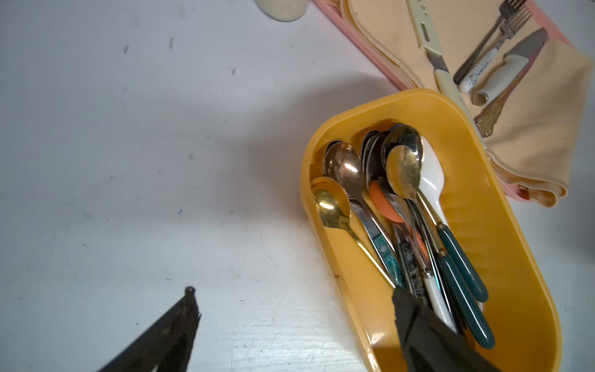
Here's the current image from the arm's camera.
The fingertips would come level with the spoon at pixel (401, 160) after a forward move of 4.8 inches.
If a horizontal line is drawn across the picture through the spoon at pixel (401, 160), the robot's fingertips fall below it.
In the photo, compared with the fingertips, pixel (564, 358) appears lower.
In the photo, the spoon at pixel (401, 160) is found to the right of the gripper.
